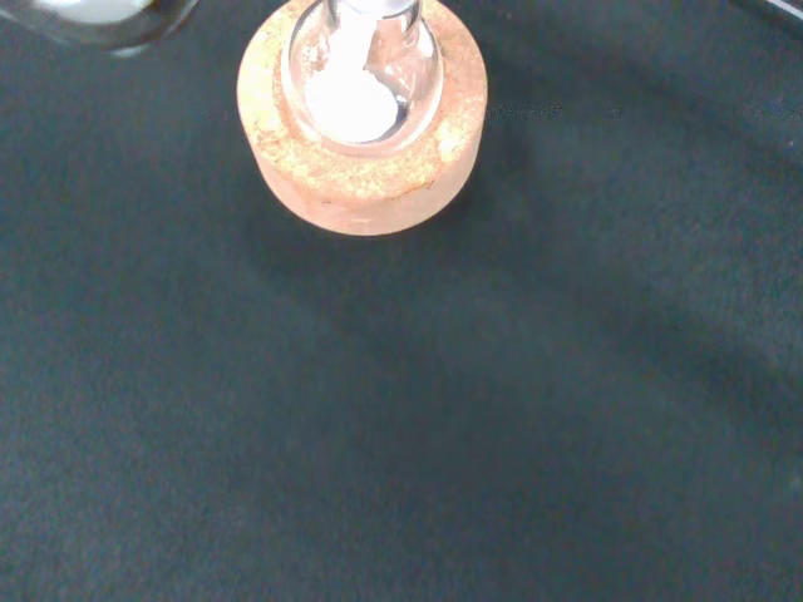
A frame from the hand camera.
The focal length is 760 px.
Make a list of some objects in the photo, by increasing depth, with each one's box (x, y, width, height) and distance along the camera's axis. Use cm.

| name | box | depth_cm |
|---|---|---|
| clear glass flask | [281, 0, 163, 156] | 22.3 |
| round cork ring | [237, 0, 251, 236] | 23.0 |

